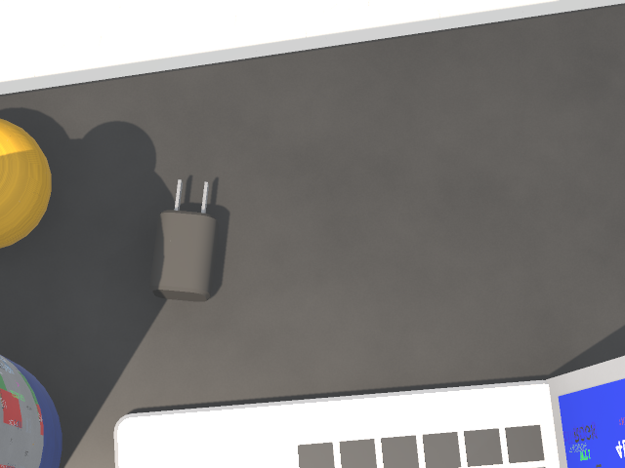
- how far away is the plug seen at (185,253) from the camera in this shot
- 0.521 m.
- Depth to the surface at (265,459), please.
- 0.513 m.
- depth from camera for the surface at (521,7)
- 1.281 m.
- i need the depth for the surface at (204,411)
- 0.518 m.
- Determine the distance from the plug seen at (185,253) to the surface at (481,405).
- 0.153 m.
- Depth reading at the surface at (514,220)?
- 0.554 m.
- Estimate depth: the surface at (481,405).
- 0.521 m.
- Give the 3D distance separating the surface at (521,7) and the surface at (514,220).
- 0.780 m.
